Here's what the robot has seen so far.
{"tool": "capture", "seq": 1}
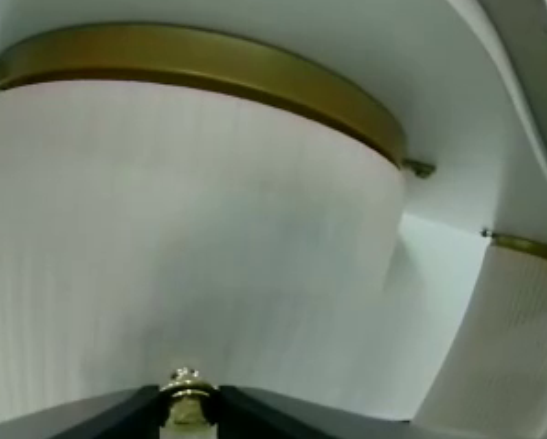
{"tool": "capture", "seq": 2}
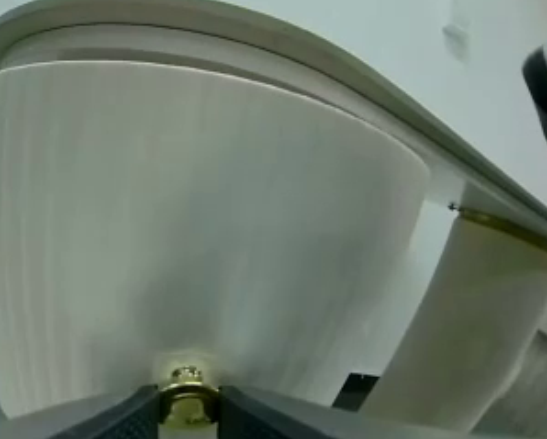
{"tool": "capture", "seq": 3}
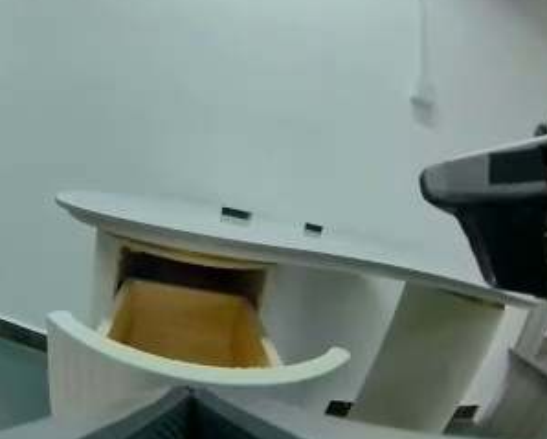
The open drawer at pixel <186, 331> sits 0.474 meters from the camera.
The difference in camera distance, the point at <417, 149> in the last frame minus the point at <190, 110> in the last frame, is 0.159 meters.
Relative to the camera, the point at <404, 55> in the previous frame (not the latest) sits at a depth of 0.829 meters.
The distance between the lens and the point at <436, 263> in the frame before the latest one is 0.970 meters.
